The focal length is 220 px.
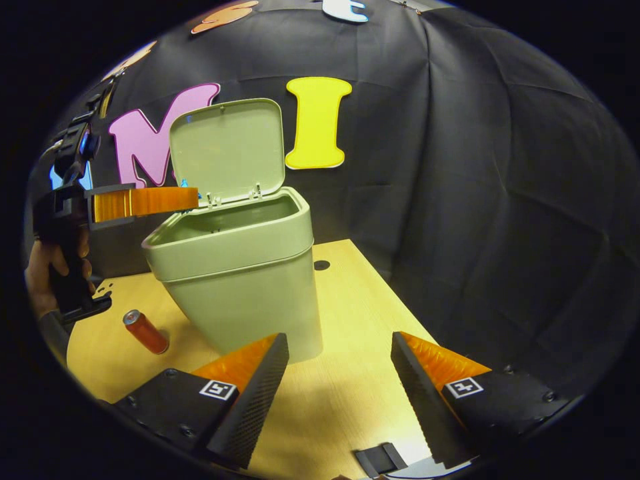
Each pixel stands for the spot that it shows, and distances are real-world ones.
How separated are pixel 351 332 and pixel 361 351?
57 millimetres

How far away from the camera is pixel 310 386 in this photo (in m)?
0.298

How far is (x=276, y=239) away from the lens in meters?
0.206

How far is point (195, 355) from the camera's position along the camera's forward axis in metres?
0.354

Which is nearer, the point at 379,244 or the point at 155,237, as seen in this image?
the point at 155,237

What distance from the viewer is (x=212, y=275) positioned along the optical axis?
0.675 feet

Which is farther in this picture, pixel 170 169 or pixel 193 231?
pixel 170 169

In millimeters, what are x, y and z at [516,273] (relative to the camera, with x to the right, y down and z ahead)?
(517, 95, 382)

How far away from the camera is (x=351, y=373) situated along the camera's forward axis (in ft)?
1.042

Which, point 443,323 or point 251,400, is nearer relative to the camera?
point 251,400

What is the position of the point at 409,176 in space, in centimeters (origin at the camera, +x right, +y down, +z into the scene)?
(27.7, -23.2, 61.0)

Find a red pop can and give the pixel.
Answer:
[145, 331]

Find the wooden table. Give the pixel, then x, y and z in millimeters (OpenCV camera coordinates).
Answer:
(344,393), at (35, 301, 279)

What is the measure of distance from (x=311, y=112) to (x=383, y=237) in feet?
1.719

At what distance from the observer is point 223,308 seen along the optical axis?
23.3 cm

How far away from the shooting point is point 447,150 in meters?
0.478

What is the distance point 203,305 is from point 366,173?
1.798 ft

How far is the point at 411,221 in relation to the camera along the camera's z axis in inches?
26.76

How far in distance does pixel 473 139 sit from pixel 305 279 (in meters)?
0.566
